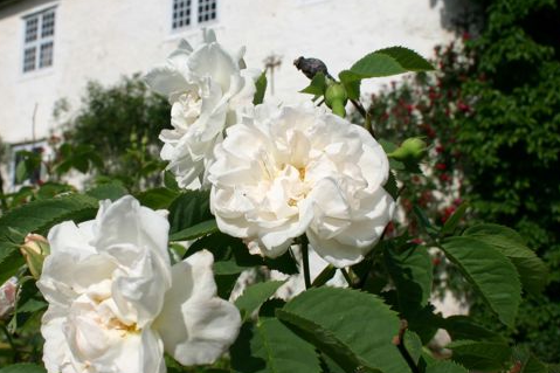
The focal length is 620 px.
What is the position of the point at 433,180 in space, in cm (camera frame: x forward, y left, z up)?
(790, -189, 8)

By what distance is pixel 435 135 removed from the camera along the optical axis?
25.3 ft

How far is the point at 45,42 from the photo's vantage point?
12.6 m

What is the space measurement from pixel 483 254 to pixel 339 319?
0.27 metres

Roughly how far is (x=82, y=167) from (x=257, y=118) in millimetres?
1359

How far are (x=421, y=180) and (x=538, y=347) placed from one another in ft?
7.82

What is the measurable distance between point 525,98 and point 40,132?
909 centimetres

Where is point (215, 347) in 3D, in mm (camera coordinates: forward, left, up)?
(609, 63, -156)

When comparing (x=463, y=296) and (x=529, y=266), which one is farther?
(x=463, y=296)

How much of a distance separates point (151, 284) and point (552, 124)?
7.17 metres

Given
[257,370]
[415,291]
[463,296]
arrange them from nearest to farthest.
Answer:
1. [257,370]
2. [415,291]
3. [463,296]

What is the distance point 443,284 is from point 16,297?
7.24 m

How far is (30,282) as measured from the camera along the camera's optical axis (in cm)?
84

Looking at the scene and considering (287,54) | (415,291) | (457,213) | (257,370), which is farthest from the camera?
(287,54)

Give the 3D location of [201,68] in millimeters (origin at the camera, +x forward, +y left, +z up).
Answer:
(869, 111, 167)

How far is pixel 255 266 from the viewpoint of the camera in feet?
2.58

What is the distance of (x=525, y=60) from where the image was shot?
283 inches

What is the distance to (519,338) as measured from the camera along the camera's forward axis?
727 centimetres

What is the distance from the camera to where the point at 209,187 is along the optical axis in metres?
0.84

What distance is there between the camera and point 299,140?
765mm

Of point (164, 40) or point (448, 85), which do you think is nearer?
point (448, 85)

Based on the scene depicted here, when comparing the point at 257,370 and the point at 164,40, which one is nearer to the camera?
the point at 257,370

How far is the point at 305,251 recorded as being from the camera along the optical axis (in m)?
0.77
